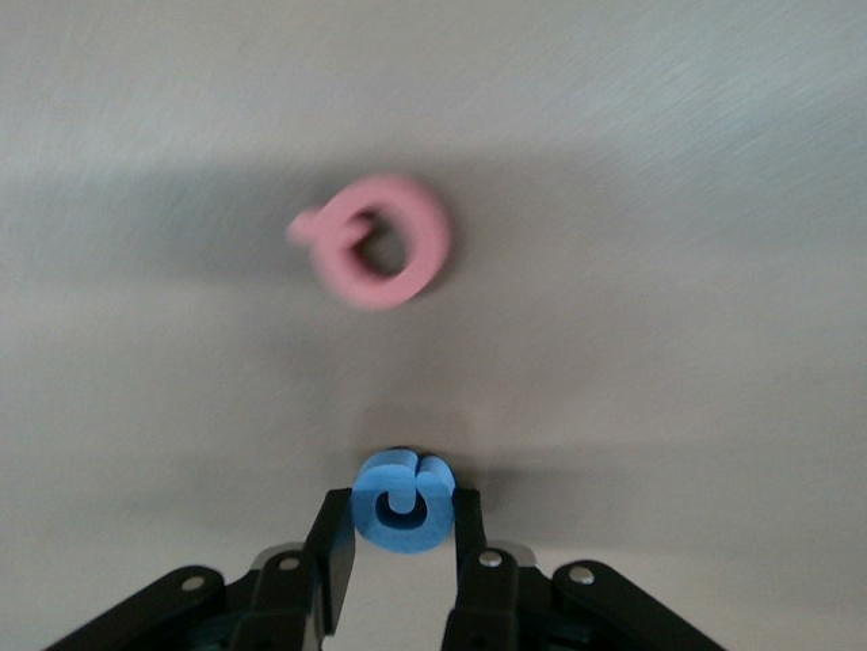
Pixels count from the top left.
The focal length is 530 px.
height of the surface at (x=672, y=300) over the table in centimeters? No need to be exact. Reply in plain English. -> Its height is 0 centimetres.
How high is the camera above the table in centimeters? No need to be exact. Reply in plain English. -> The camera is at 14 centimetres.
